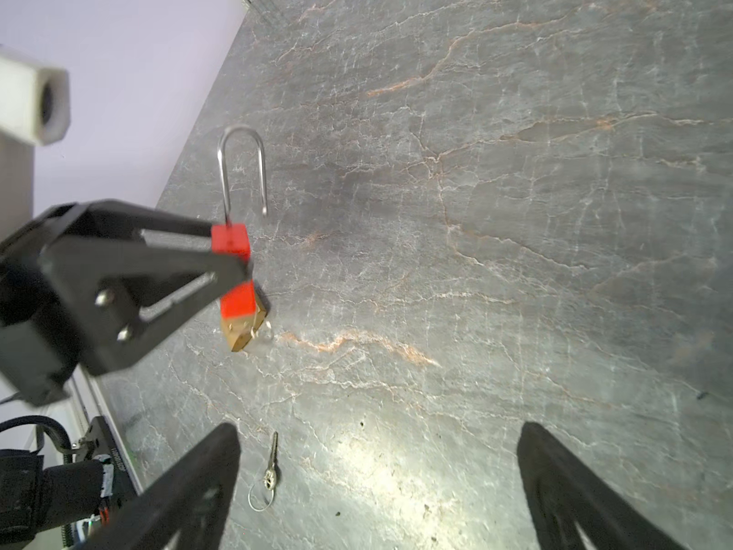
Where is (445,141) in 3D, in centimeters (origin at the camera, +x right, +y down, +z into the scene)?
(7.3, -11.4, 27.4)

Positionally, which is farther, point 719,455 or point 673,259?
point 673,259

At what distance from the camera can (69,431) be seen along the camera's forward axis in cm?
53.4

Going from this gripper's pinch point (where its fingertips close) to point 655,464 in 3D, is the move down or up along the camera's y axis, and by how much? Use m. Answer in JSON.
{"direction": "down", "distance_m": 0.046}

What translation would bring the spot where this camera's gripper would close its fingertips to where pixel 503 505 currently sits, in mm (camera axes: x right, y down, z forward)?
(82, 86, 96)

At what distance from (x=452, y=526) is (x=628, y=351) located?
0.150m

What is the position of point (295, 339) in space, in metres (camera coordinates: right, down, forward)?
(-0.071, 0.061, 0.318)

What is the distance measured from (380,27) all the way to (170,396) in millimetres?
505

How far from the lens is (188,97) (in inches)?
24.00

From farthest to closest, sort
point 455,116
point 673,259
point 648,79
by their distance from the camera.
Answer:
1. point 455,116
2. point 648,79
3. point 673,259

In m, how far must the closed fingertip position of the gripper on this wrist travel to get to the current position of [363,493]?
0.183

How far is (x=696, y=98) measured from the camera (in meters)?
0.182

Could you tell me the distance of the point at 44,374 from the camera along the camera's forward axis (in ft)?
0.481

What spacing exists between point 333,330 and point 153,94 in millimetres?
580

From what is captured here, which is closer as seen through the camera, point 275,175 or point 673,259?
point 673,259

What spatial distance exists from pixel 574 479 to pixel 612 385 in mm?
143

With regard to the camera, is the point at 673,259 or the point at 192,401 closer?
the point at 673,259

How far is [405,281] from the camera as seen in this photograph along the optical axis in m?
0.264

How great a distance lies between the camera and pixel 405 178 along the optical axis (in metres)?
0.289

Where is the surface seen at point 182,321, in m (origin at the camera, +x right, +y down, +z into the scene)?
(-0.103, 0.024, 0.178)

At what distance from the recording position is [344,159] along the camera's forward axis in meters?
0.341

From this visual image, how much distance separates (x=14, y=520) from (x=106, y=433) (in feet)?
0.447

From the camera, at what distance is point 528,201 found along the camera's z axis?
0.733 feet

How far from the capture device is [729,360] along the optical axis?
6.00 inches

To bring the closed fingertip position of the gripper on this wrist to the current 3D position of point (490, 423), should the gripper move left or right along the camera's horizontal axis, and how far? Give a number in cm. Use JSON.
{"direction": "right", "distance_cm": 8.1}

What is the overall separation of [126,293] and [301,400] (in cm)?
17.7

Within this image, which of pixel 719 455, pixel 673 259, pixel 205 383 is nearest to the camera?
pixel 719 455
